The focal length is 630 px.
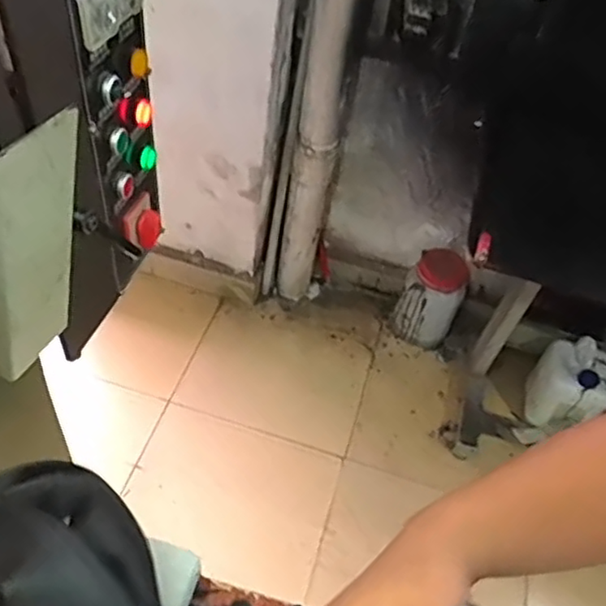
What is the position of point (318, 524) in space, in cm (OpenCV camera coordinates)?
(4.0, 55.7, 159.1)

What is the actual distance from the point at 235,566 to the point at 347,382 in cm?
58.3

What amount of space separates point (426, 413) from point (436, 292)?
0.34 meters

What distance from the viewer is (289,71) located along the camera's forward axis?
147.0 cm

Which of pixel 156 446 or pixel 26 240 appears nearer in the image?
pixel 26 240

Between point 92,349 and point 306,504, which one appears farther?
point 92,349

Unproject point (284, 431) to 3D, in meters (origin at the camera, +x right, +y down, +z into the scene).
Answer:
(-0.049, 0.343, 1.685)

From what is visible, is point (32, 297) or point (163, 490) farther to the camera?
point (163, 490)

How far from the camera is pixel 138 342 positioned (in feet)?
6.31

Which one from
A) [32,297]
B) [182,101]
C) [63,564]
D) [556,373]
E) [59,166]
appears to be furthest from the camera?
[556,373]

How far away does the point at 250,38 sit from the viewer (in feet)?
4.39

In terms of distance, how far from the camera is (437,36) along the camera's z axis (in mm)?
1410

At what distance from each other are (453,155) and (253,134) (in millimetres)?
536

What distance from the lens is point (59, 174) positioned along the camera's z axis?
497mm

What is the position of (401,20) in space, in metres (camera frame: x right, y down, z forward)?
(0.217, -0.619, 1.387)

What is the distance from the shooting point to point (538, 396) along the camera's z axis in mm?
1763

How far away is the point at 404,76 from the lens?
1.51 m

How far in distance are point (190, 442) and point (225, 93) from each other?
869 millimetres

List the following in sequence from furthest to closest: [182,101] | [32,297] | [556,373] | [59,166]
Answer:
1. [556,373]
2. [182,101]
3. [32,297]
4. [59,166]

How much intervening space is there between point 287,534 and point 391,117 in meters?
1.08

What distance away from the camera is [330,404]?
5.784 ft

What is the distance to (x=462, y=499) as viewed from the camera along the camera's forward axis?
0.38m

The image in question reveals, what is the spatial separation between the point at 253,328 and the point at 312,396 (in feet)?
0.94
